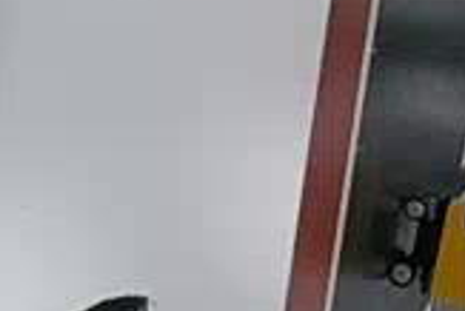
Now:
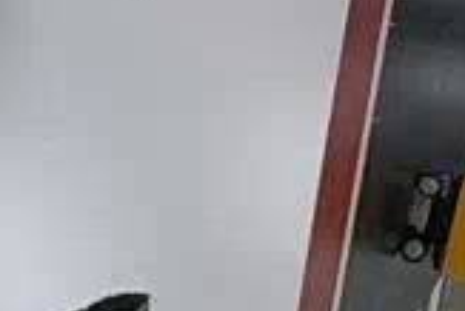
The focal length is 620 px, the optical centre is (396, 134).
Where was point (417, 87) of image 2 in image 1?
[402, 110]
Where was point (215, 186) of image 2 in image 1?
[195, 225]
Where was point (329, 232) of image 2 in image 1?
[315, 258]
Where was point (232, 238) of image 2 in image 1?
[213, 274]
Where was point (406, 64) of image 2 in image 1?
[389, 87]
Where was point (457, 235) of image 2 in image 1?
[445, 258]
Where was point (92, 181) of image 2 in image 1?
[74, 226]
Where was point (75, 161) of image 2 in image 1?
[57, 208]
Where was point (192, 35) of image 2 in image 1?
[170, 82]
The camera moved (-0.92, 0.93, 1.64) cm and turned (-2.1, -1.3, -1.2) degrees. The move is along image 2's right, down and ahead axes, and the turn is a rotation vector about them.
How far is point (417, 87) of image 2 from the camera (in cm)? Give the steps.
Same point in image 1: (402, 110)
Lens distortion: small
Without the rotation = (402, 110) rotated by (2.1, 1.3, 1.2) degrees = (417, 87)
Disparity in x = 417 − 417 = 0 px, too small to triangulate
Depth ≈ 421.9 cm
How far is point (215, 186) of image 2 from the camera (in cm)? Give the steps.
Same point in image 1: (195, 225)
Lens distortion: small
Without the rotation = (195, 225) rotated by (2.1, 1.3, 1.2) degrees = (210, 197)
Disparity in y = 197 − 186 = 11 px
Pixels from centre = 197 − 134 = 63 px
Depth = (focal length × move down − pixels from centre × move ahead) ÷ disparity = (620 × 0.93 − 63 × 1.64) ÷ 11 = (576.6 − 103.32) ÷ 11 = 473.28 ÷ 11 = 43.0 cm
